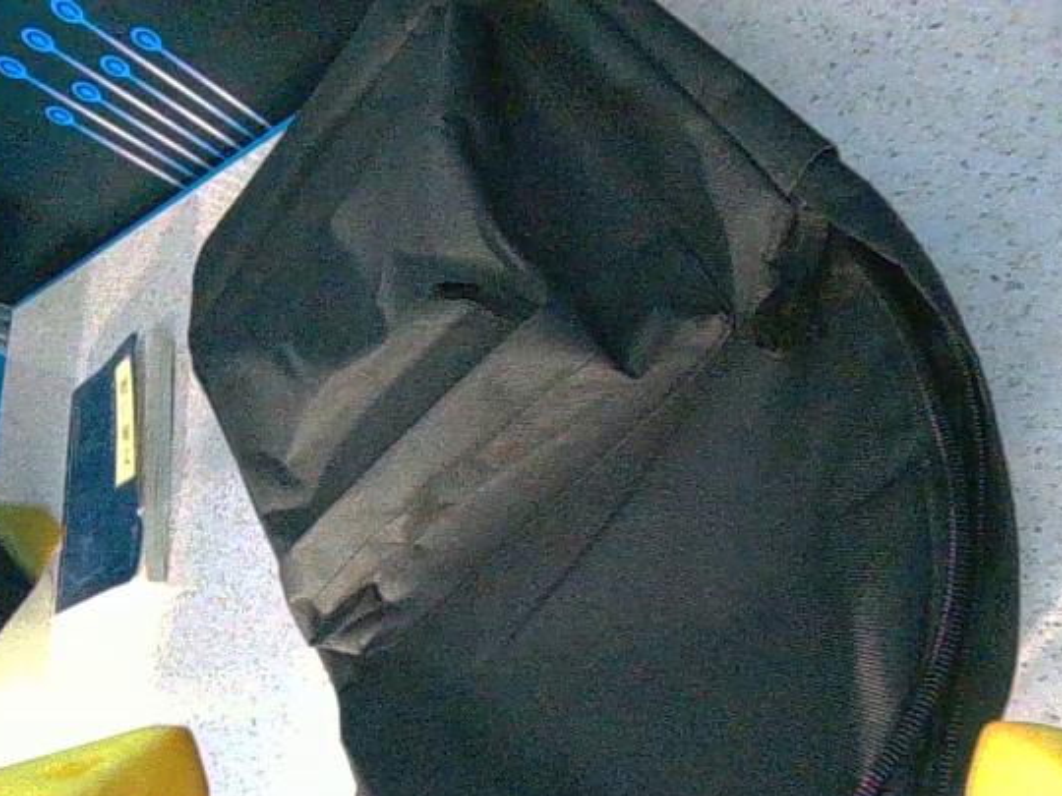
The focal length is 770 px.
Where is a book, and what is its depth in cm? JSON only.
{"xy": [109, 474], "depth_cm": 55.4}
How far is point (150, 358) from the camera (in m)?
0.577
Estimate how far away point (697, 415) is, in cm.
27.5
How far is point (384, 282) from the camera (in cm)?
31.6
